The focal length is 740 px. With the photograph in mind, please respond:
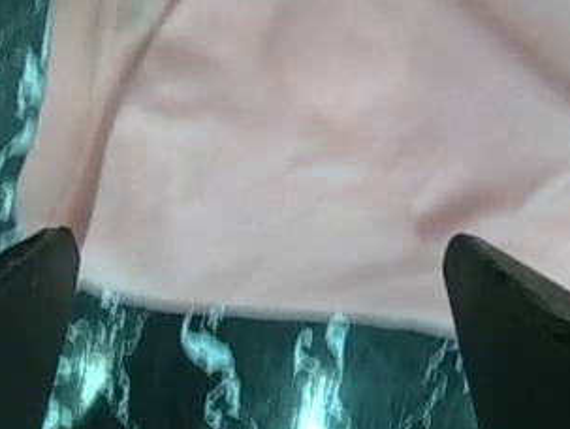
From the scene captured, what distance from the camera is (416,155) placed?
30.5cm

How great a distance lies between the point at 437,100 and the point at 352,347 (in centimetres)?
12.9

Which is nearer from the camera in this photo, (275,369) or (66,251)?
(66,251)

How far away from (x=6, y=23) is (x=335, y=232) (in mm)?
161

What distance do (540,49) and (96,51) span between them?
0.174 meters

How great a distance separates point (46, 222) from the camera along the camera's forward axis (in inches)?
12.68

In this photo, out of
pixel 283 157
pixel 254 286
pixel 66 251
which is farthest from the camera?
pixel 254 286

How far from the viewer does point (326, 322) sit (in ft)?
1.147

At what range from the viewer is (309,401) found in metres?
0.374

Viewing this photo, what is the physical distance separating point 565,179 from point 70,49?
0.210 metres

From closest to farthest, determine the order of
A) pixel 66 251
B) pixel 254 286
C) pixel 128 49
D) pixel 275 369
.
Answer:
1. pixel 66 251
2. pixel 128 49
3. pixel 254 286
4. pixel 275 369

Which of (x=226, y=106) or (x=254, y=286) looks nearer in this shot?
(x=226, y=106)

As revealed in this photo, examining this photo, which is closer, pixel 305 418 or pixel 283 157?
pixel 283 157

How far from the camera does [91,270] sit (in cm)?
33.5

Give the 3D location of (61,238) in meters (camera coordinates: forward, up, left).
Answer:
(0.139, -0.004, 0.042)

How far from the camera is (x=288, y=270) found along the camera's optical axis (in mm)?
334

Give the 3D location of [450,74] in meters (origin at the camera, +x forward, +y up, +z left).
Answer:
(0.287, 0.055, -0.065)

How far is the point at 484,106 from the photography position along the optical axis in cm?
29.4

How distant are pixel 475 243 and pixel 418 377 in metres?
0.243

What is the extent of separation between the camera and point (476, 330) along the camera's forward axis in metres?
0.130

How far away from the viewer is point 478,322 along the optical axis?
0.428ft

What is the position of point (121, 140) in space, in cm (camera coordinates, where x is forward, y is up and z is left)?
(30.2, 3.1, 6.8)

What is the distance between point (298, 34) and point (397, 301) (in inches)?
5.30
